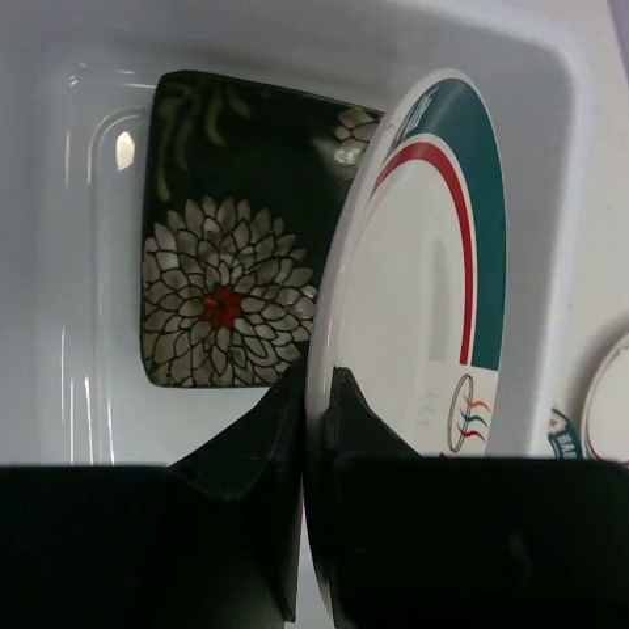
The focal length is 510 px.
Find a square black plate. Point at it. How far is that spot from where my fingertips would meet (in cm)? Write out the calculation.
Where the fingertips would meet: pixel (317, 377), depth ≈ 14.9 cm
Square black plate: pixel (223, 287), depth ≈ 31.3 cm
Ahead = object depth − fingertip depth = 31.3 − 14.9 = 16.4 cm
Right of the fingertips ≈ -6.4 cm
Down from the fingertips ≈ -3.7 cm
Total distance = √(ahead² + right² + down²) = √(16.4² + (-6.4)² + (-3.7)²) = 18.0 cm
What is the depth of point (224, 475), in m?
0.07
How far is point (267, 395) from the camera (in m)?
0.12
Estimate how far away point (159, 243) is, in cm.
29.7
